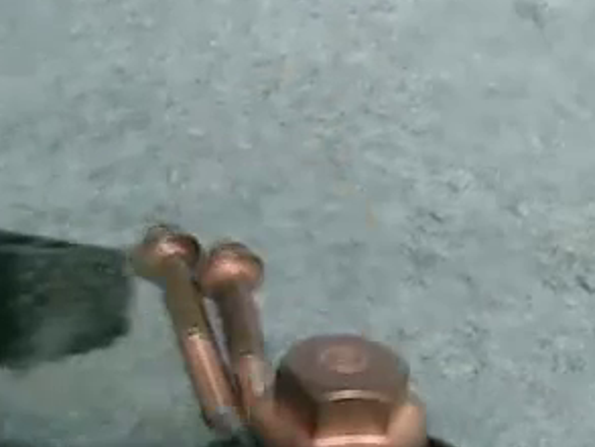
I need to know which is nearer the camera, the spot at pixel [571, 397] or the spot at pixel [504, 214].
the spot at pixel [571, 397]
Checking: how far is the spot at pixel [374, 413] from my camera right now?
10.6 centimetres
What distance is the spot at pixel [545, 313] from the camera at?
26.5 centimetres
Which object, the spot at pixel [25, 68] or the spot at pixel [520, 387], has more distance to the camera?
the spot at pixel [25, 68]
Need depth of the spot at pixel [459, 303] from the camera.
27.3 centimetres
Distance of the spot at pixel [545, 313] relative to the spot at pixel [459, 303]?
2.6 centimetres
